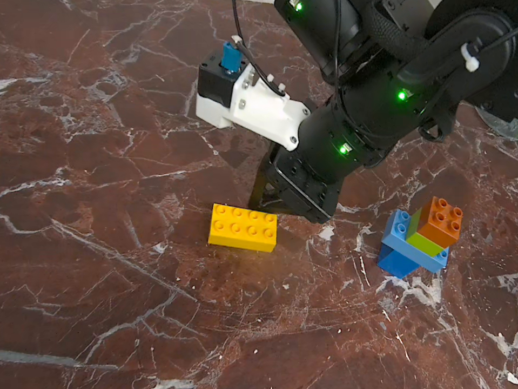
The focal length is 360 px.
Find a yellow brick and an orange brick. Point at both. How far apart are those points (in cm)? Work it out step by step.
Yellow brick: at (240, 228), depth ≈ 34.7 cm
Orange brick: at (437, 219), depth ≈ 32.7 cm
Offset across the image ≈ 18.1 cm
Depth offset = 34.7 − 32.7 = 2.0 cm
Distance = √(offset across the image² + depth offset²) = √(18.1² + 2.0²) = 18.2 cm
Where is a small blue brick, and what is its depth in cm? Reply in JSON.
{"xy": [394, 239], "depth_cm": 36.2}
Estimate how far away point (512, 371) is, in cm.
39.7
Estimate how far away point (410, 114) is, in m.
0.243
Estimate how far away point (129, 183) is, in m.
0.354
